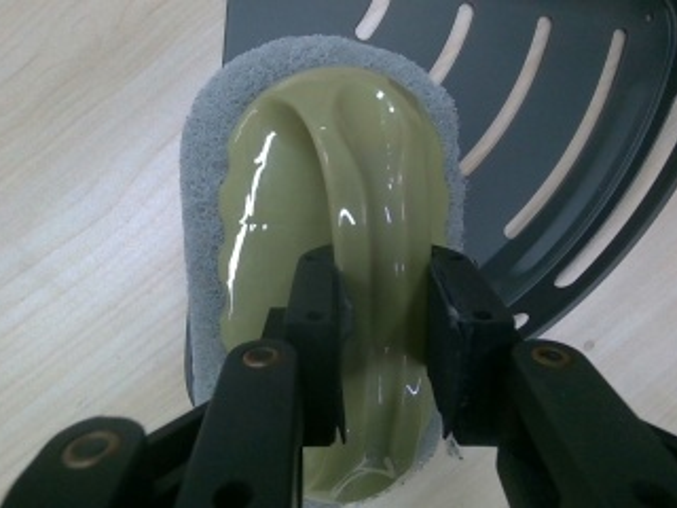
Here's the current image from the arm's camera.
**Question:** Camera distance of the scrubber seen at (333, 212)? I need it in centimeters. Reply in plain English.
**Answer:** Approximately 9.2 centimeters.

**Question:** Distance of the point at (271, 30) from the lens? I need it in centimeters. Reply in plain English.
**Answer:** The depth is 20.8 centimeters.

**Question:** Along the viewing direction, how far away is the dark slotted corner tray seen at (608, 128)? I need it in centimeters. Reply in plain English.
**Answer:** The dark slotted corner tray seen at (608, 128) sits about 23.5 centimeters away.

**Question:** Is the point at (474, 293) more remote from the camera than the point at (70, 28)?
**Answer:** No

**Question:** Distance of the point at (307, 102) from camera < 14 centimeters?
**Answer:** Yes

**Question:** Where along the depth axis is the point at (561, 219), counting from the camera? I need it in centimeters. Reply in plain English.
**Answer:** I'd estimate 23.7 centimeters.

